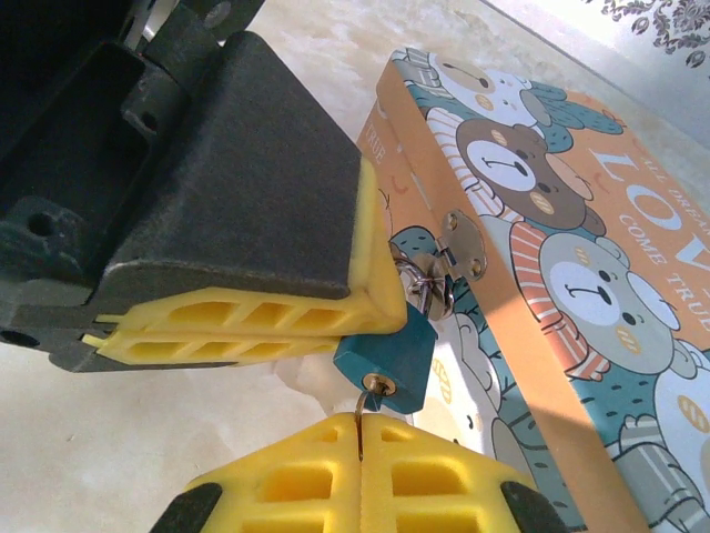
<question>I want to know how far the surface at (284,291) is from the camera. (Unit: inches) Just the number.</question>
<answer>2.7</answer>
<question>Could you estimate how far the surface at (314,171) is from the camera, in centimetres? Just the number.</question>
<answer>8.0</answer>
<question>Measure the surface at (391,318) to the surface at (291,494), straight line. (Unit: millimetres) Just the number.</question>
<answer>40</answer>
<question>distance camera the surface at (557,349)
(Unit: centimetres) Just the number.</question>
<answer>9.6</answer>
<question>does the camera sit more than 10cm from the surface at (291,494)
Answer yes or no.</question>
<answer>No</answer>
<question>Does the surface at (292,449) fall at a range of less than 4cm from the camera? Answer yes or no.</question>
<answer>No</answer>
